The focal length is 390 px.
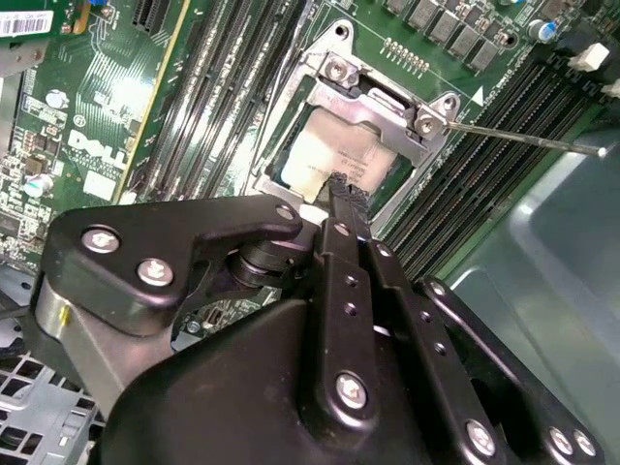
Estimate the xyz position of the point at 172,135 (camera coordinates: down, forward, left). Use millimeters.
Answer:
(-42, 170, 60)

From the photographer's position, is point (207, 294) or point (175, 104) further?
point (175, 104)

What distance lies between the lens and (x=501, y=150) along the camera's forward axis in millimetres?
179

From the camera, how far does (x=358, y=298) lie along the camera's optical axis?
88 millimetres

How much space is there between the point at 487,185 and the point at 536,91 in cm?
4.6

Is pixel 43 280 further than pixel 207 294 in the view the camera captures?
No

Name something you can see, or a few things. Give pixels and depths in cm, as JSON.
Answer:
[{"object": "small flat square silver-grey cpu", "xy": [320, 156], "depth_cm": 17.2}]

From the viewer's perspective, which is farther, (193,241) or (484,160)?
(484,160)

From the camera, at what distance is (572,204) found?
17.1cm

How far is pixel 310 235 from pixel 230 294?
3.2cm

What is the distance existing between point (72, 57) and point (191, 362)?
15.3 cm

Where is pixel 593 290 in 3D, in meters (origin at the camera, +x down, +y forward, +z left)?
(0.023, 0.145, -0.108)

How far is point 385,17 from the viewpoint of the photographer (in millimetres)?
150

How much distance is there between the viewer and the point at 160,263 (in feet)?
0.239

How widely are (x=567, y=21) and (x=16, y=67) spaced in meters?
0.203

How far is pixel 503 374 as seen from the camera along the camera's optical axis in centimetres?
9.5

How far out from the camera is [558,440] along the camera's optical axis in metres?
0.078

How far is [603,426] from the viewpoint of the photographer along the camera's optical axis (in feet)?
0.401
